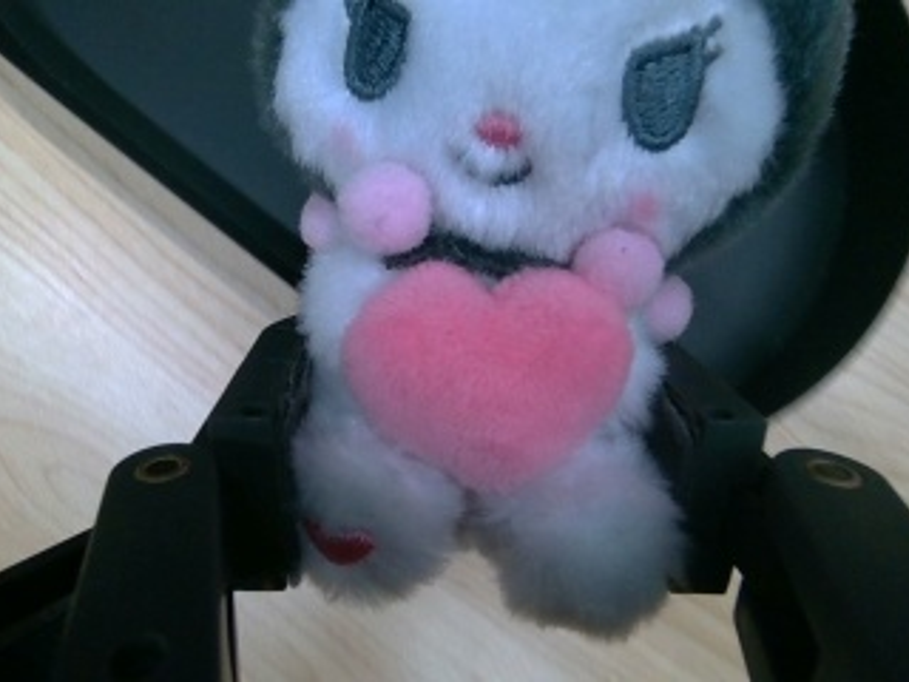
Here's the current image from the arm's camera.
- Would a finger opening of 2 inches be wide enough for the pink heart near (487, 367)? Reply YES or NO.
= YES
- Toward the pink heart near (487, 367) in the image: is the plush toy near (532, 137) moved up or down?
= down
